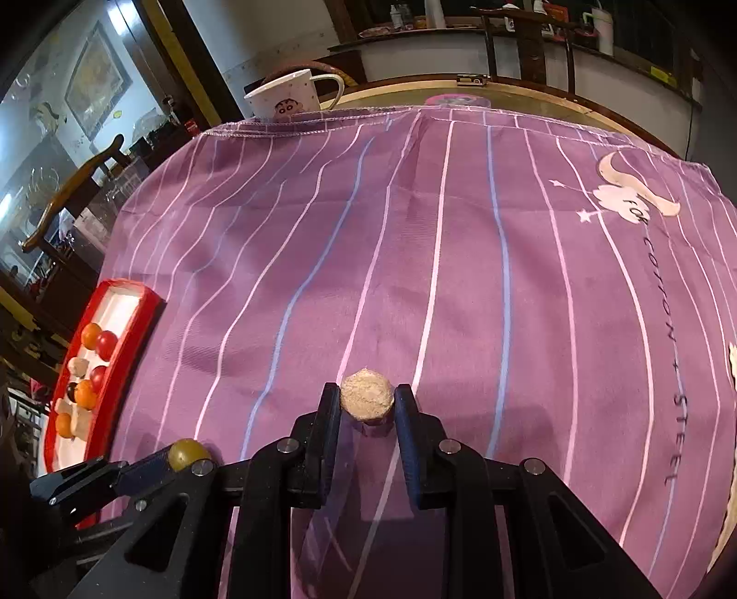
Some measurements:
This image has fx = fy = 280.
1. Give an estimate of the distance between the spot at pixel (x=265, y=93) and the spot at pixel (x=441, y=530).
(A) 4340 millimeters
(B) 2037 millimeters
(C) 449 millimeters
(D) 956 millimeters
C
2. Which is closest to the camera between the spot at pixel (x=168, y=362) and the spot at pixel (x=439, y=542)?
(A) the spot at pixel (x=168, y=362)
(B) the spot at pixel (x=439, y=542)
B
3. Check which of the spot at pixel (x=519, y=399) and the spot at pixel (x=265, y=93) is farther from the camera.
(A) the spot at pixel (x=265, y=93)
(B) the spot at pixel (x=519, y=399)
A
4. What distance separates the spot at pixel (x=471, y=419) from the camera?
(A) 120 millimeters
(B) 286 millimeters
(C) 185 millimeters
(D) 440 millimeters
A
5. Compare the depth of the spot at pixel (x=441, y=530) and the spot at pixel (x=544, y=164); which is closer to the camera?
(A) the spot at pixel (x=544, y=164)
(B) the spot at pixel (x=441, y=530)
B
